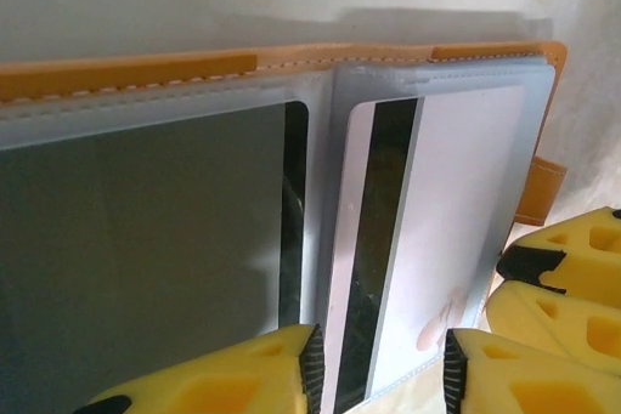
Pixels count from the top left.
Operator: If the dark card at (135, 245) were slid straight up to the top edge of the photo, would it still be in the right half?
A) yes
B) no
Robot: B)
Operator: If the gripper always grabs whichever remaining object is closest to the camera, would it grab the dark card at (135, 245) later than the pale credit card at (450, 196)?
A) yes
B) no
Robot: B)
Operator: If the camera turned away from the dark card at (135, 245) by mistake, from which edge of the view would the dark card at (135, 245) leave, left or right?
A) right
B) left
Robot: B)
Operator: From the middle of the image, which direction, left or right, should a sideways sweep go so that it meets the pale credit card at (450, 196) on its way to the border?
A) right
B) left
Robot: A)
